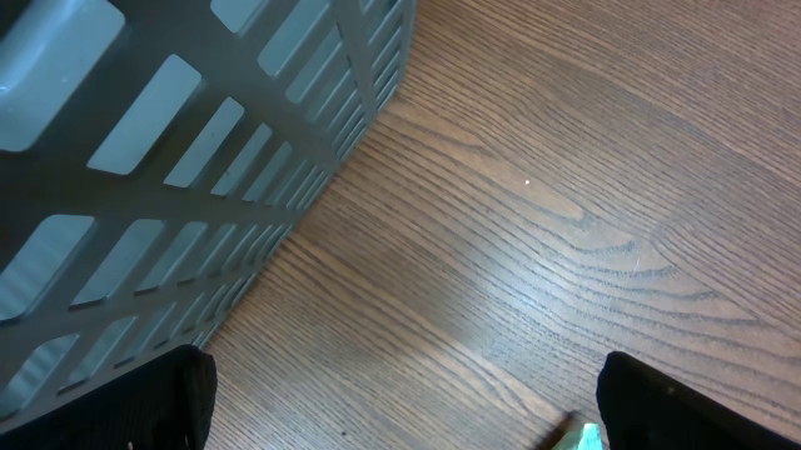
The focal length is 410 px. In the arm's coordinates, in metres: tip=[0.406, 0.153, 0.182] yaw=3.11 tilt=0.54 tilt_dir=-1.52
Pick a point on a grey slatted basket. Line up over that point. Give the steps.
Grey slatted basket: at (190, 108)
Going straight down, the gripper lands at: (413, 297)
Offset right in the image ≈ -0.053 m
Offset up in the image ≈ 0.062 m
Image right, in the arm's axes = (cos(yaw), sin(yaw)) = (cos(3.11), sin(3.11)) = (-1.000, 0.032)
Image up, in the arm's axes = (-sin(yaw), cos(yaw)) = (-0.032, -1.000)
Move = offset right × image right + offset up × image up = -0.053 × (-1.000, 0.032) + 0.062 × (-0.032, -1.000) = (0.051, -0.064) m
Goal = tip + move = (0.406, 0.153) + (0.051, -0.064) = (0.457, 0.089) m
Distance to move = √(0.051² + (-0.064)²) = 0.082 m
Lined up before moving (within 0.02 m)? 0.082 ≥ 0.02, so no
